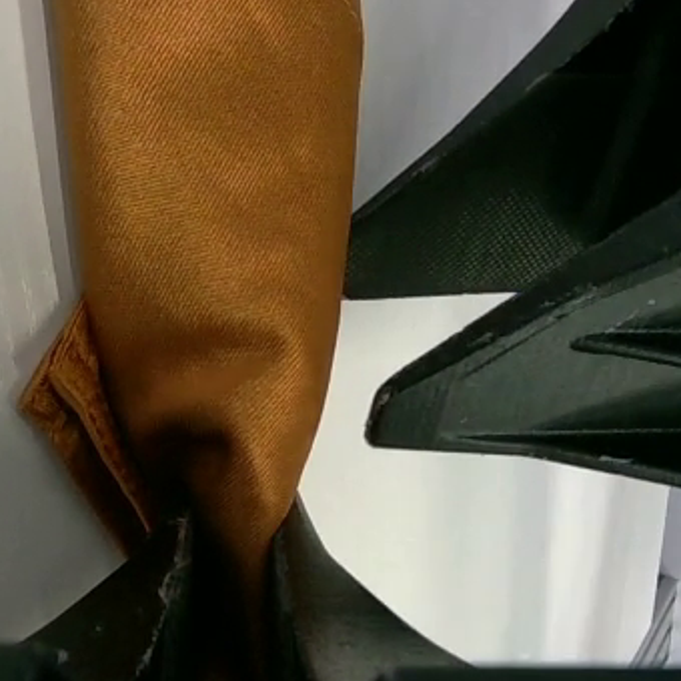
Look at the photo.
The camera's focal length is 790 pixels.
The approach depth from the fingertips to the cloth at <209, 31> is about 0.037 meters.
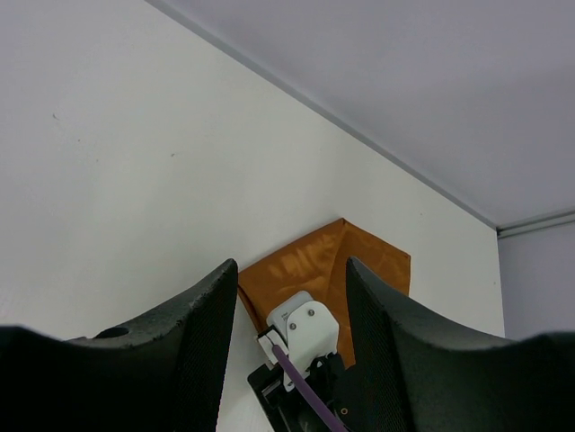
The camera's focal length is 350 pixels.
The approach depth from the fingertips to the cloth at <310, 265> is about 0.193 meters.
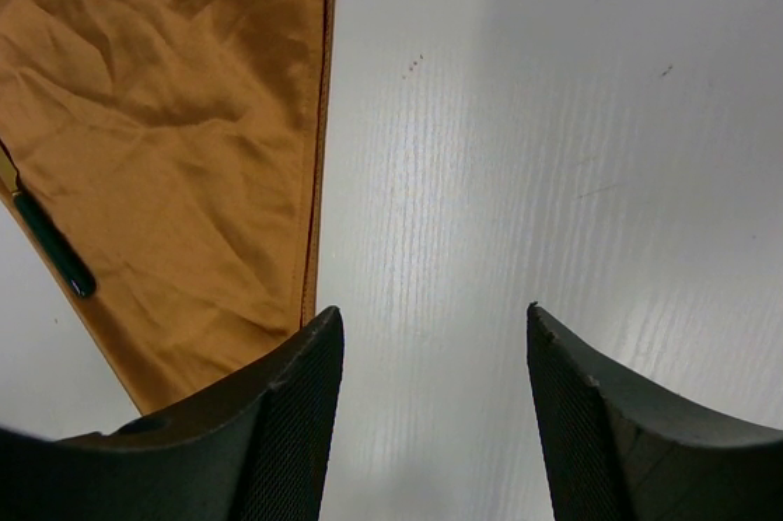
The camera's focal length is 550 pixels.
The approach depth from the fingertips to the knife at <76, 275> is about 0.142 meters.
